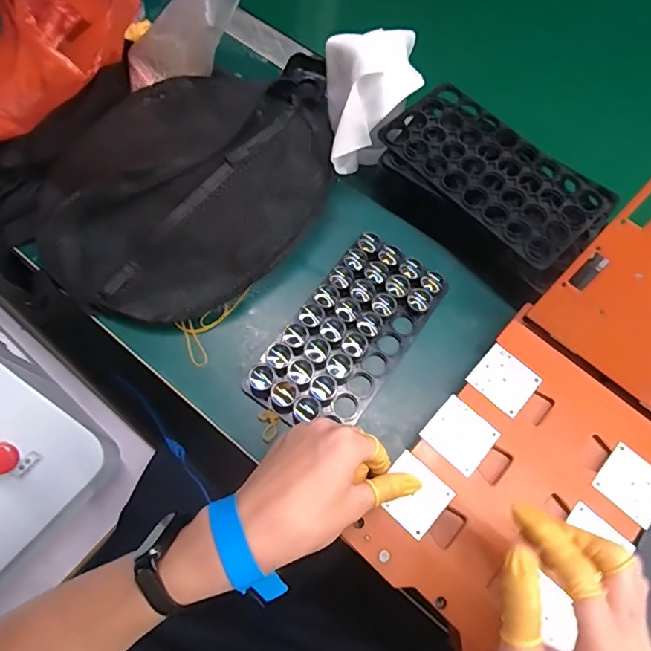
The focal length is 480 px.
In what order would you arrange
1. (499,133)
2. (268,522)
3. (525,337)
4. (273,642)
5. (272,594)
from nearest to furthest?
(268,522) → (272,594) → (525,337) → (499,133) → (273,642)

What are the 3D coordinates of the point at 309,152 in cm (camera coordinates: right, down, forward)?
(-1.5, -16.7, 46.2)

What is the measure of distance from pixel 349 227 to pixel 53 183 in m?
0.294

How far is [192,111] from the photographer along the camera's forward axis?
49.4 cm

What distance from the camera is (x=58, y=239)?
419 mm

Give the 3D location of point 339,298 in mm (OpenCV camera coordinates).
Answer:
(13, -24, 432)

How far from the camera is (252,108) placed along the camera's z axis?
478mm

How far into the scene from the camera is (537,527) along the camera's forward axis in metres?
0.272

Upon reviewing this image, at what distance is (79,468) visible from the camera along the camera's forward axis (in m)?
0.502

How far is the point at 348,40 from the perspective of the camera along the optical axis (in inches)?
16.43

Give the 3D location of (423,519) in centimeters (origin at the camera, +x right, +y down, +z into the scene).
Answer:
(7.2, 14.2, 35.2)

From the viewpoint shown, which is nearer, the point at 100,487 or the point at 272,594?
the point at 272,594

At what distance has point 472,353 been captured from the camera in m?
0.438

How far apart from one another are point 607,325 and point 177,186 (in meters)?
0.393

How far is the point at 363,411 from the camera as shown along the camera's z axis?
412mm

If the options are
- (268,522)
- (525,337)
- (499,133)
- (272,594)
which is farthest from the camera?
(499,133)

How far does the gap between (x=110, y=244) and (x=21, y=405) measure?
182 millimetres

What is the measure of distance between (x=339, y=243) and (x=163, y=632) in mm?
439

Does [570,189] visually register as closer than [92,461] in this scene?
Yes

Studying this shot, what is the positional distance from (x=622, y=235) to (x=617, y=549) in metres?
0.214

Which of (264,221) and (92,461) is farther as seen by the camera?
(92,461)

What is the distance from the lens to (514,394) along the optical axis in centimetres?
38.7

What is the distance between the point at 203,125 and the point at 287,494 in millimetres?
375
